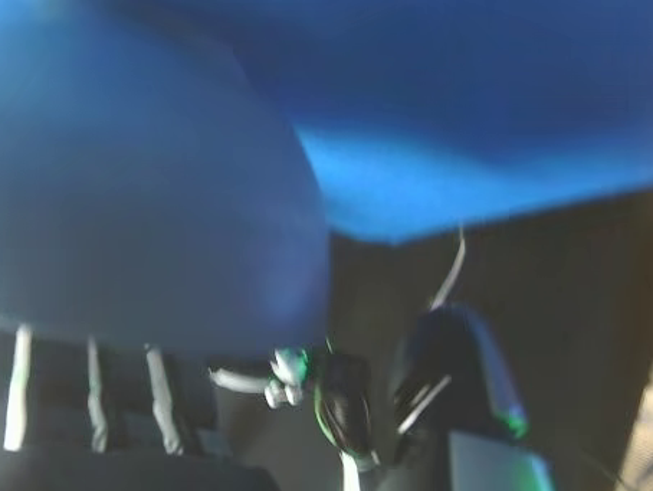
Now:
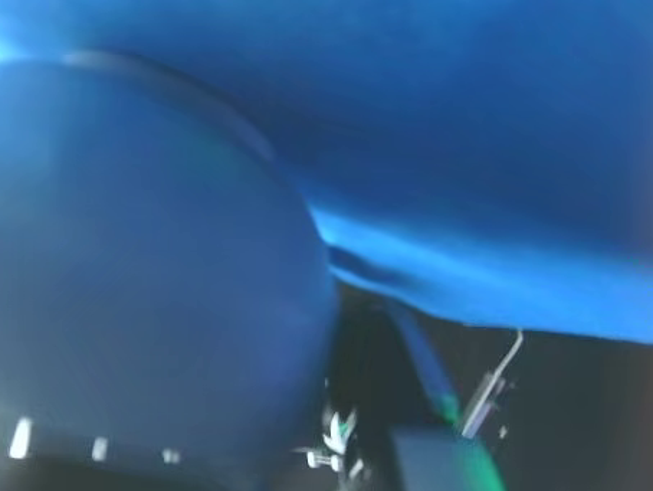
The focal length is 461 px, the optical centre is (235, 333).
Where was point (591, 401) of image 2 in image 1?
[537, 309]
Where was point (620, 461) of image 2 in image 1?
[571, 364]
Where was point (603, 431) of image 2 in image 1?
[551, 337]
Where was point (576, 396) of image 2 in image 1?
[521, 307]
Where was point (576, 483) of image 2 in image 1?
[530, 389]
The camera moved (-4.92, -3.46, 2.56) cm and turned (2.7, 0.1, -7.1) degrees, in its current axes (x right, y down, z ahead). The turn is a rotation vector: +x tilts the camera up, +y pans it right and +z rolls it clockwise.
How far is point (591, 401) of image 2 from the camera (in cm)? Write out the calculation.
In image 1: (537, 309)
Lens distortion: too large to triangulate
Depth by eye: about 48.3 cm
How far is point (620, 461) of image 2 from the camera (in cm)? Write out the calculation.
In image 1: (571, 364)
Lens distortion: too large to triangulate
Depth by eye: about 48.1 cm
